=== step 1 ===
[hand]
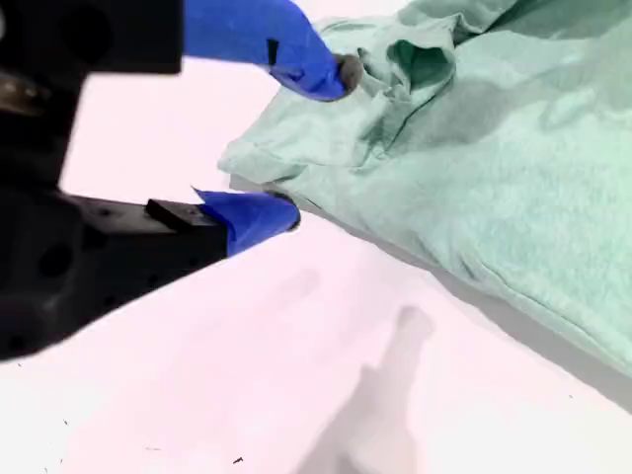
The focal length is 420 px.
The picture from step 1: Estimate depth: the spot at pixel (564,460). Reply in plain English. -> Somewhere near 124 mm.
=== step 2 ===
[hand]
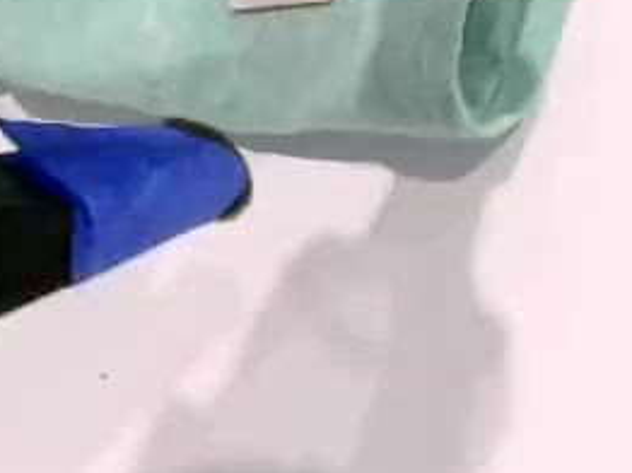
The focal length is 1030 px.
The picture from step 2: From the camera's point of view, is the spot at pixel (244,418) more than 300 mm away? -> No
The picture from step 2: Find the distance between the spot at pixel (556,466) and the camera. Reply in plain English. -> Somewhere near 133 mm.
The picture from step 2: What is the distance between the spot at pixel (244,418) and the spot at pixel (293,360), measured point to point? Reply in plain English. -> Roughly 13 mm.
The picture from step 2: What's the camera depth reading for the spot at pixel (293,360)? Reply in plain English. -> About 156 mm.
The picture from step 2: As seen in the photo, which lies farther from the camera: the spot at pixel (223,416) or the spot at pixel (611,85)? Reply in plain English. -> the spot at pixel (223,416)
